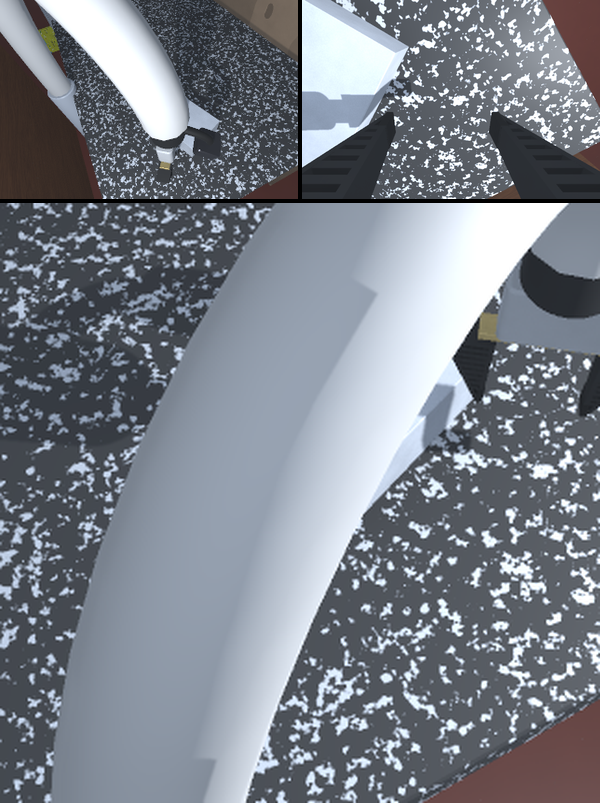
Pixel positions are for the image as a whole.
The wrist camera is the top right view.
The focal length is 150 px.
how far forward must the claw go to be level with the box
I need it in centimetres. Tell me briefly. 1.8 centimetres ahead.
which direction should the robot hand go, and how much, to face the box straight on
I need it in centimetres. Tell me briefly. I'd say 10.2 centimetres to the left and 3.1 centimetres up.
